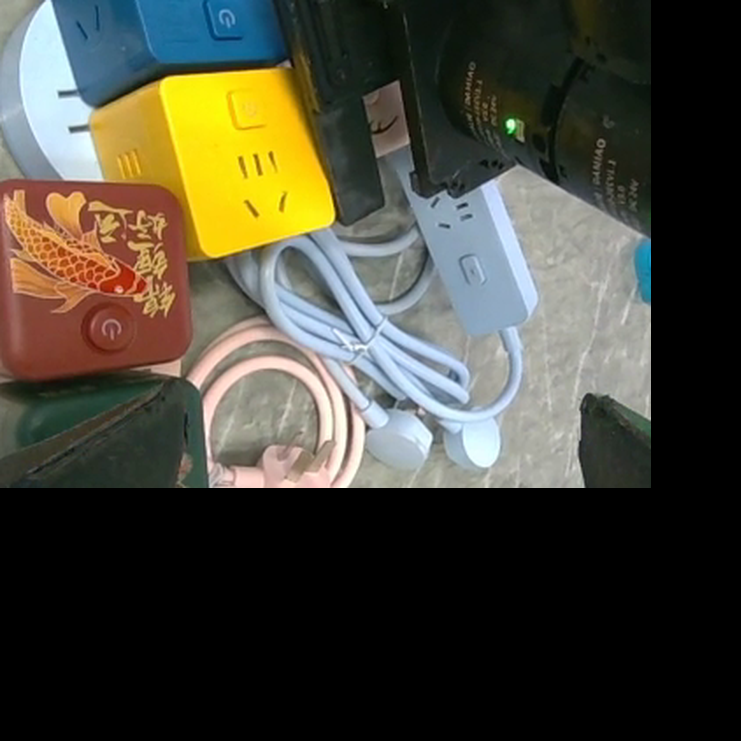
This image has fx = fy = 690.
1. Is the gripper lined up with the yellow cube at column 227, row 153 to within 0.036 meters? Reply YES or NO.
NO
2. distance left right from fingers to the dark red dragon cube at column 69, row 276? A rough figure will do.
0.09 meters left
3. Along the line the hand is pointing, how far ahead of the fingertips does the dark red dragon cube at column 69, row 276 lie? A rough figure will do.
0.05 meters
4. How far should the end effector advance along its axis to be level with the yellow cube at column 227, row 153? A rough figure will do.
0.11 meters
